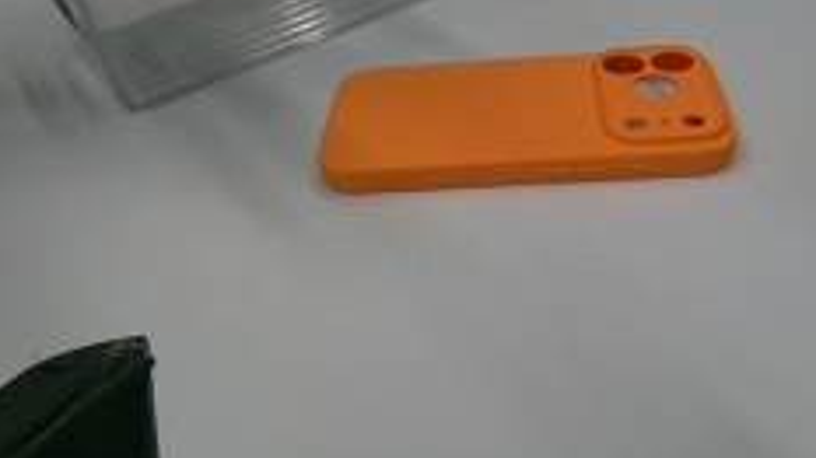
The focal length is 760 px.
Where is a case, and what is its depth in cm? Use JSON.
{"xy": [527, 117], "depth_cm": 28.7}
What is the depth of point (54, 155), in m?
0.329
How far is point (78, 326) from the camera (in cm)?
25.1
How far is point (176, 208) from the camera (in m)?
0.292
